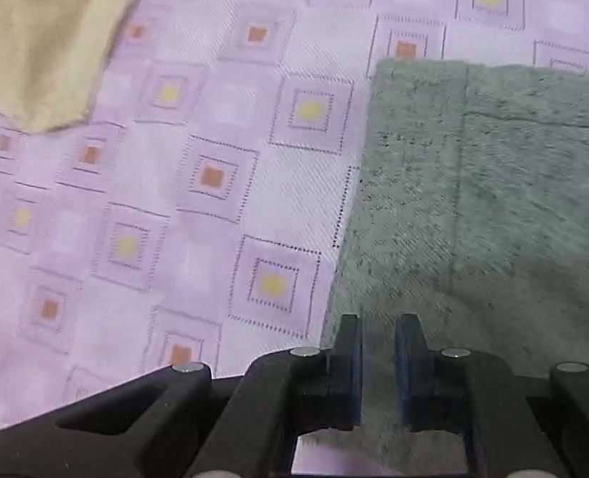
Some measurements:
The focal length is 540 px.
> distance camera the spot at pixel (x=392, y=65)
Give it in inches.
Estimated at 9.2 in.
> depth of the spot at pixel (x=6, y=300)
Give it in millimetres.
It's 247 mm away.
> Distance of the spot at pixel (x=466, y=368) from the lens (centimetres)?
Somewhere near 9.8 cm.
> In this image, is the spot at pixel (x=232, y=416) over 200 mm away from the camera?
No
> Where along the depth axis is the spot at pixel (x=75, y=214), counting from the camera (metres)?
0.250 m.
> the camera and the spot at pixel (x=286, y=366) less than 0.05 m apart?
No
